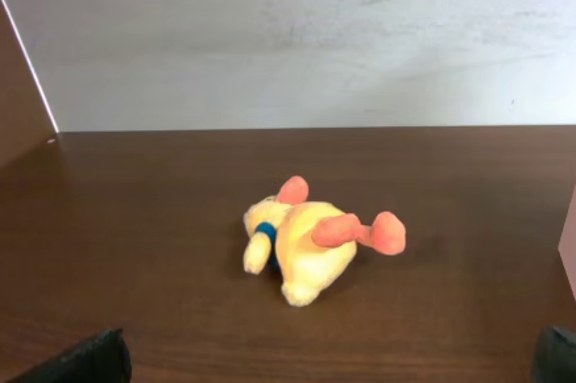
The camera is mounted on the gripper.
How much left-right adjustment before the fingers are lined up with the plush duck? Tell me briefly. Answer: Just about 2.2 cm to the left.
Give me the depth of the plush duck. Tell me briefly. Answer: About 32.2 cm.
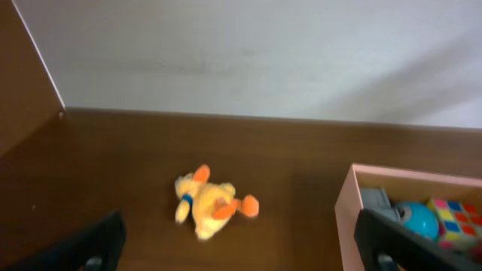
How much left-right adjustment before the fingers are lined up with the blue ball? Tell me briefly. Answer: Just about 24.0 cm to the right.
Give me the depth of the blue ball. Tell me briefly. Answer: About 32.8 cm.
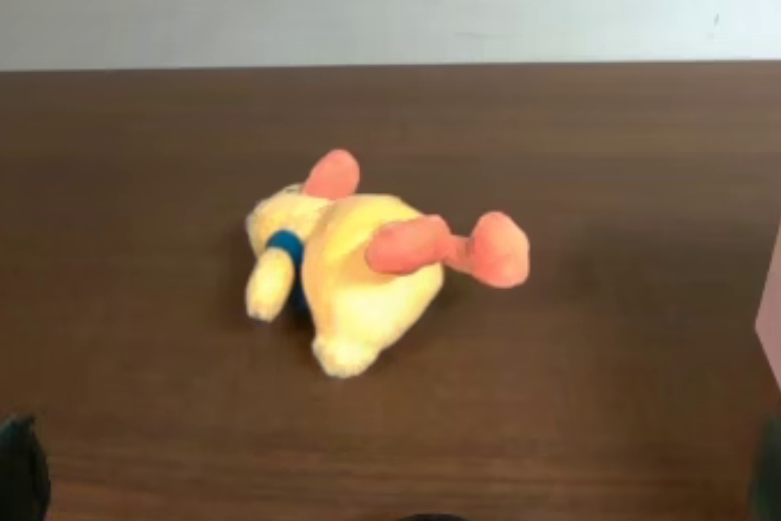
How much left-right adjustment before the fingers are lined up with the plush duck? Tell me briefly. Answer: Just about 2.2 cm to the left.
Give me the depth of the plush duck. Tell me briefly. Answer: About 31.9 cm.
